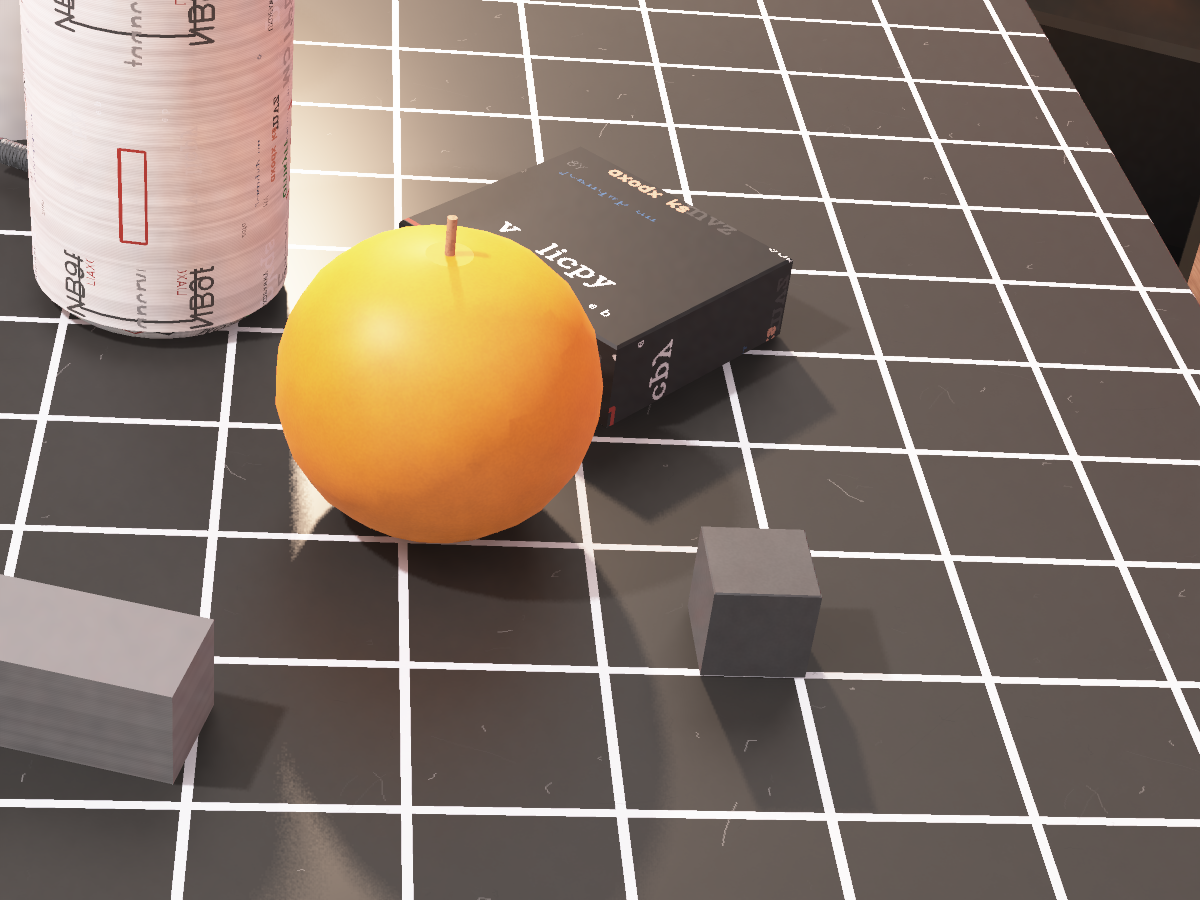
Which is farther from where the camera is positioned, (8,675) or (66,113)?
(66,113)

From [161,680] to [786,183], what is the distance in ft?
1.122

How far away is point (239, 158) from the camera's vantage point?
59.1 cm

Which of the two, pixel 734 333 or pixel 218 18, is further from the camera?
pixel 734 333

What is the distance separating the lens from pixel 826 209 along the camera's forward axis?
0.724 metres

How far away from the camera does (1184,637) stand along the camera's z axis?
1.833 ft

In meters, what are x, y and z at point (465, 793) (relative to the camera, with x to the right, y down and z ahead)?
(-0.030, 0.077, 0.485)

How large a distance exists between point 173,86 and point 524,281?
0.116 meters

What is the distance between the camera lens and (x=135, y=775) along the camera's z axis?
479 mm

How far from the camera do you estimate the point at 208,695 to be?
49.3cm

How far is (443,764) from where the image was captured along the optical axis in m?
0.492

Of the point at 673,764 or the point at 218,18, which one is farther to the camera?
the point at 218,18

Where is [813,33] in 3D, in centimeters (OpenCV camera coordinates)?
(8.2, -16.1, 83.8)

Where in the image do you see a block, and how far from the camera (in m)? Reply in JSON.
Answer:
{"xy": [753, 602], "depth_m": 0.514}

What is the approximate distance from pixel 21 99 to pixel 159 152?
13.8cm

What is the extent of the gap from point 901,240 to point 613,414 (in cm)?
15.5

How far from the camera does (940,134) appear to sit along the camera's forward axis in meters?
0.779

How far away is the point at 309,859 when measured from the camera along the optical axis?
0.464 meters
